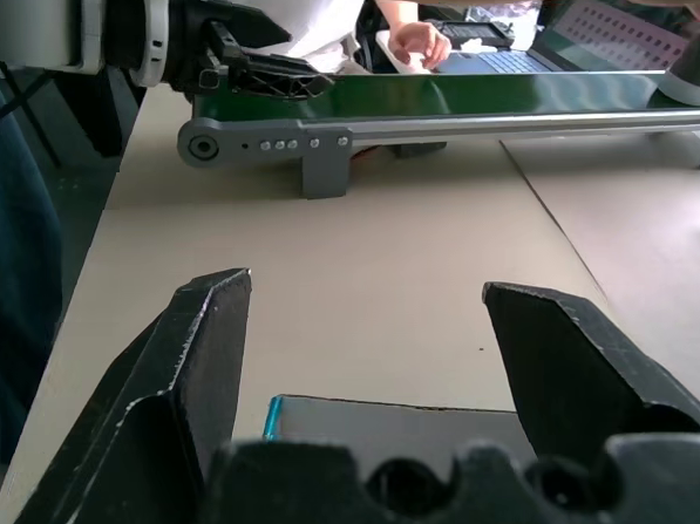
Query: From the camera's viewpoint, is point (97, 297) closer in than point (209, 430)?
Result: no
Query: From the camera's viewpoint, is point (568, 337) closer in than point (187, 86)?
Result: yes
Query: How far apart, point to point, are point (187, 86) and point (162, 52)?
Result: 3.0 centimetres
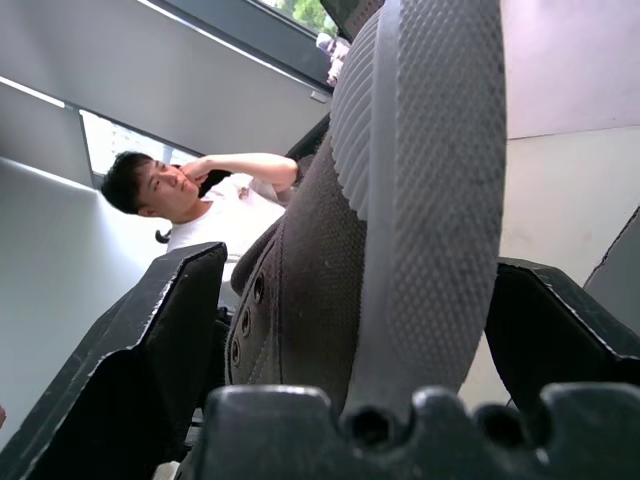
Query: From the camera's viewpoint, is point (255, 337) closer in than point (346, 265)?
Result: no
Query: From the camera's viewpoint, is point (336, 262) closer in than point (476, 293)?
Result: no
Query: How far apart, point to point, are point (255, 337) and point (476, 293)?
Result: 7.5 centimetres
